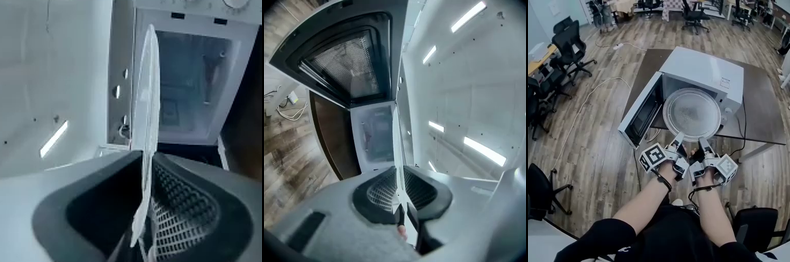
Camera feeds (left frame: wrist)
Question: Please estimate how far the spot at (248, 173) lies from the spot at (190, 215).
A) 34.8cm
B) 63.0cm
Answer: A)

Question: How long would a straight line from the spot at (252, 2) to the spot at (182, 194) be?
A) 14.1cm
B) 28.9cm
Answer: B)

Question: Please tell me the depth of the spot at (252, 2) as seen from the camera.
A) 29.3cm
B) 11.4cm
C) 18.3cm
D) 7.1cm
Answer: C)

Question: Of the two, the spot at (258, 7) and the spot at (248, 173), which is closest to the camera?
A) the spot at (258, 7)
B) the spot at (248, 173)
Answer: A)

Question: Which would the camera see as farther away: the spot at (190, 215) or the spot at (13, 139)?
A) the spot at (13, 139)
B) the spot at (190, 215)
Answer: A)

Question: The spot at (182, 194) or the spot at (242, 72): which one is nearer the camera?
A) the spot at (242, 72)
B) the spot at (182, 194)
Answer: B)

Question: How far is the spot at (258, 7) away from the spot at (13, 139)?
A) 113.9cm
B) 57.4cm
C) 225.9cm
D) 448.2cm
Answer: D)

